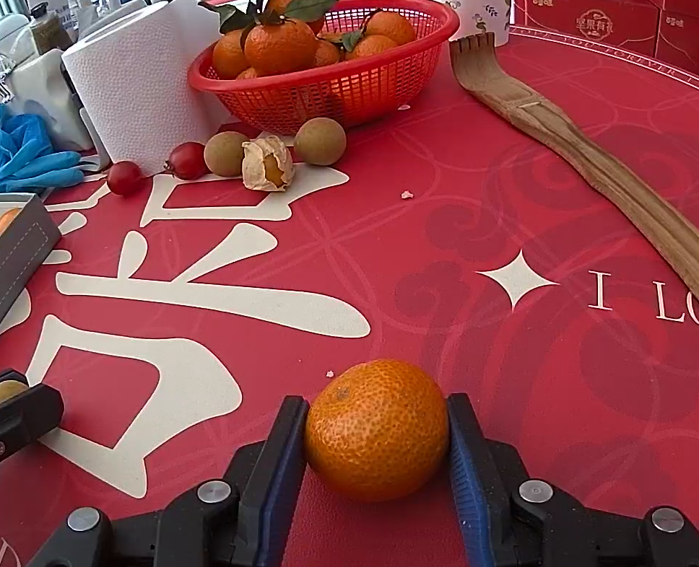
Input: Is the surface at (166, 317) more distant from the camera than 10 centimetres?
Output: Yes
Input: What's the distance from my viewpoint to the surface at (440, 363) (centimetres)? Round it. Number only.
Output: 14
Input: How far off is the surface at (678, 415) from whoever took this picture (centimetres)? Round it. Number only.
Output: 11
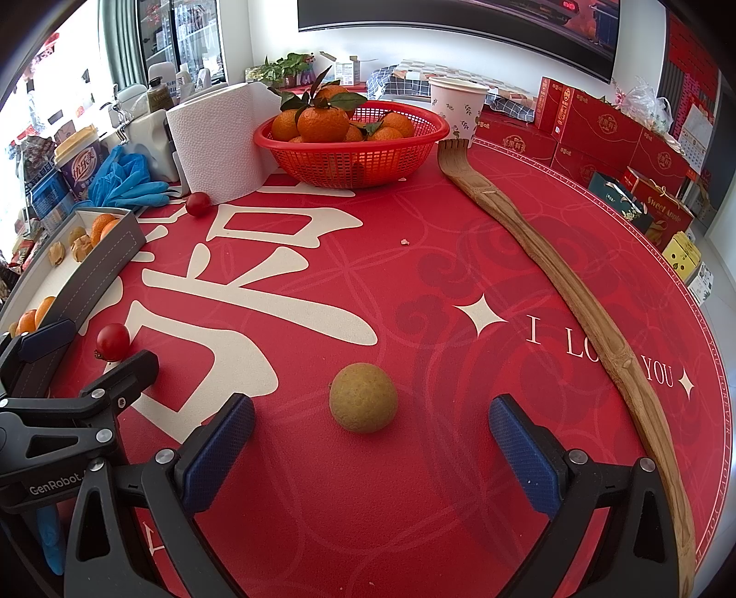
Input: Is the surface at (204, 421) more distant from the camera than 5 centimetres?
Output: Yes
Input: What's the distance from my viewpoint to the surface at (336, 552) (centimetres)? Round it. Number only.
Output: 8
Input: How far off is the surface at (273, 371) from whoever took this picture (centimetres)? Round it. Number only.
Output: 12
